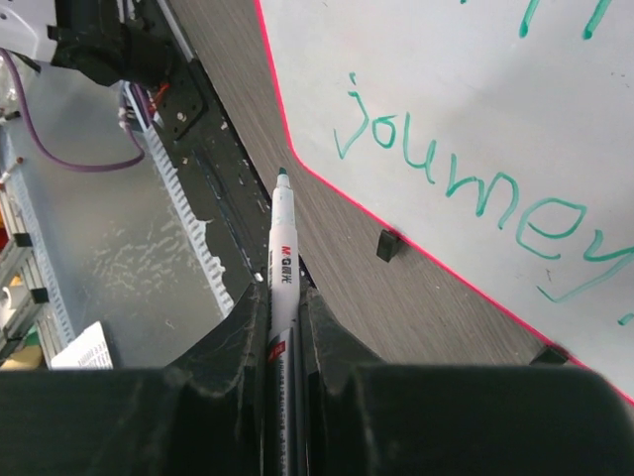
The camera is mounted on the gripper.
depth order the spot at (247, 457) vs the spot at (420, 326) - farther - the spot at (420, 326)
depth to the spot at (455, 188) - 0.264 m
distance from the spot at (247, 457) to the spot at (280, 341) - 0.043 m
